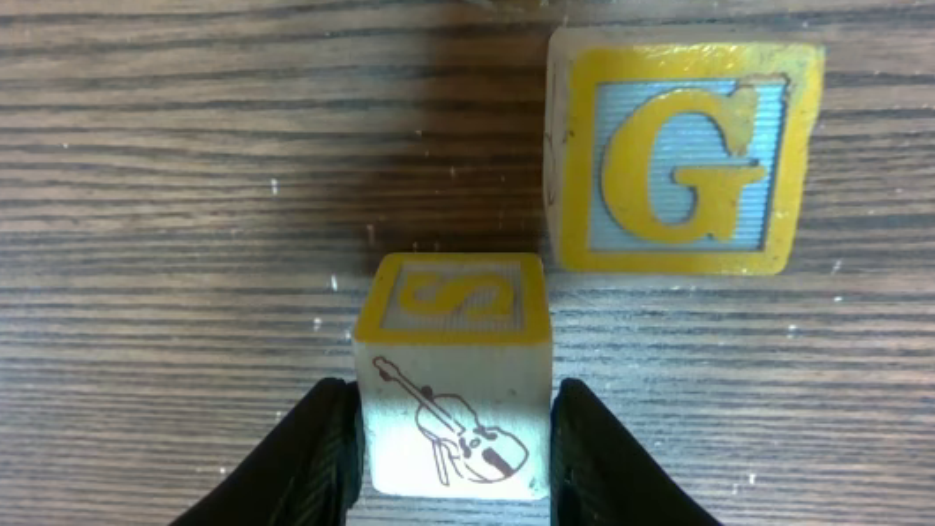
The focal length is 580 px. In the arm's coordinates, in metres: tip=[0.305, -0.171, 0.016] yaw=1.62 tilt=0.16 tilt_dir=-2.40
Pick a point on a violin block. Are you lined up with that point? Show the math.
Violin block: pixel (454, 343)
Going straight down, the gripper lands at: (433, 412)
Offset right in the image ≈ 0.004 m
Offset up in the image ≈ 0.016 m
Image right, in the arm's axes = (cos(yaw), sin(yaw)) = (cos(1.62), sin(1.62)) = (-0.049, 0.999)
Image up, in the arm's axes = (-sin(yaw), cos(yaw)) = (-0.999, -0.049)
Move = offset right × image right + offset up × image up = 0.004 × (-0.049, 0.999) + 0.016 × (-0.999, -0.049) = (-0.016, 0.003) m
Target = tip + move = (0.305, -0.171) + (-0.016, 0.003) = (0.289, -0.168) m
Distance to move = √((-0.016)² + 0.003²) = 0.016 m
Lined up (within 0.02 m)? 0.016 < 0.02, so yes
